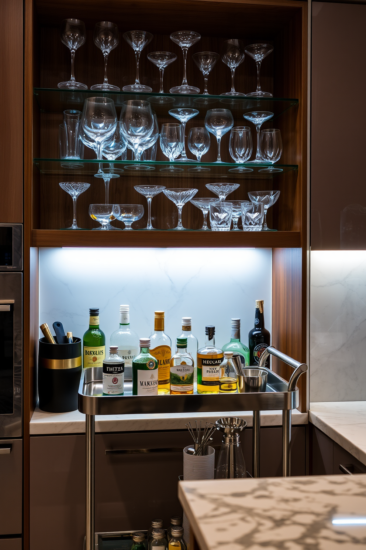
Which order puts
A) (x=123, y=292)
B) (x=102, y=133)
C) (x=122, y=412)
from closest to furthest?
(x=122, y=412), (x=102, y=133), (x=123, y=292)

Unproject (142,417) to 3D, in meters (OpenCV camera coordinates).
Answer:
(-0.15, 0.51, 1.74)

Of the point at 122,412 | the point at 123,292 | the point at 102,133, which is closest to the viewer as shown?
the point at 122,412

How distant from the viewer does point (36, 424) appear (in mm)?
1669

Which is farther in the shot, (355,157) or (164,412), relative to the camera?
(355,157)

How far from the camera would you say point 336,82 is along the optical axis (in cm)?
183

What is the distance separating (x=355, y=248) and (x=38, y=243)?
1.19 meters

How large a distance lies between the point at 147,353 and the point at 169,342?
258 millimetres

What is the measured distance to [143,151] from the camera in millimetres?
1868

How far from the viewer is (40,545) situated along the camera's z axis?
167 centimetres

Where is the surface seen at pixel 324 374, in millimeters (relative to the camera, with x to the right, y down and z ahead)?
(560, 393, 1889)

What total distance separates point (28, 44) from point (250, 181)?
104 cm

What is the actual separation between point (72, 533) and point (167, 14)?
1.95 m

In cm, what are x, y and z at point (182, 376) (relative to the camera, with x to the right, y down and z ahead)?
(0, 35, 163)

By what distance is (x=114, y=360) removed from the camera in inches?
61.7

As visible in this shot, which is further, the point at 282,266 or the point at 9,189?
the point at 282,266

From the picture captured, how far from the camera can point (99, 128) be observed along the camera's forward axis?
1764 mm

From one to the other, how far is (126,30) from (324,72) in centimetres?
84

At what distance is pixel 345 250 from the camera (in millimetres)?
1881

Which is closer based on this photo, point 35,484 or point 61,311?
point 35,484

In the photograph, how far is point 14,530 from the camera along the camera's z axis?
166 centimetres

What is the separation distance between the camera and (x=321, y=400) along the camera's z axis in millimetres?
1902

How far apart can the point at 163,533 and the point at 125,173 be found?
1372mm
